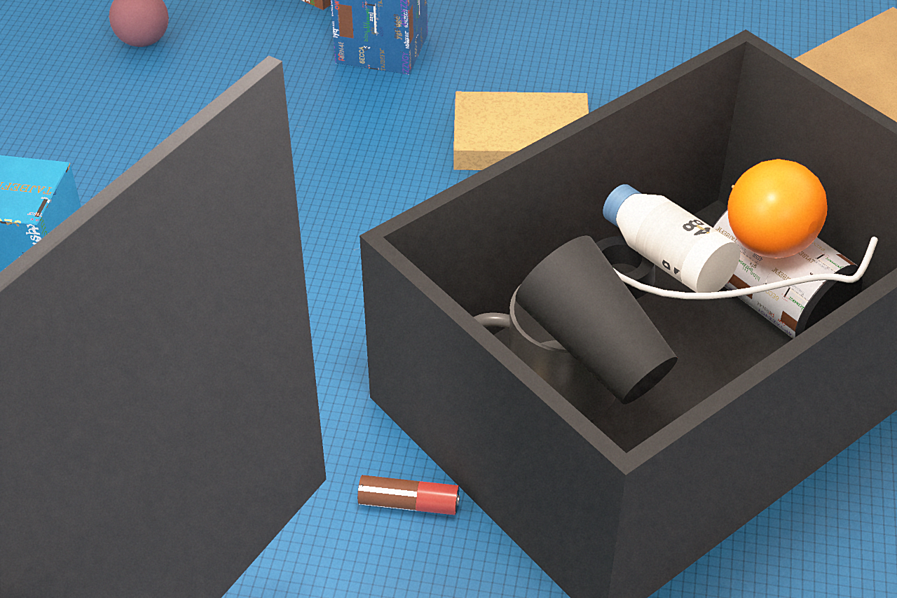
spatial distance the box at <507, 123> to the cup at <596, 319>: 0.37m
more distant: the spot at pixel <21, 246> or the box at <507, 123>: the box at <507, 123>
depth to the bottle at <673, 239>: 0.99m
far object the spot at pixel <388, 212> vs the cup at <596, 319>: the spot at pixel <388, 212>
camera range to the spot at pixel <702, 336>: 1.13m
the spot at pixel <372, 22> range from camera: 1.34m
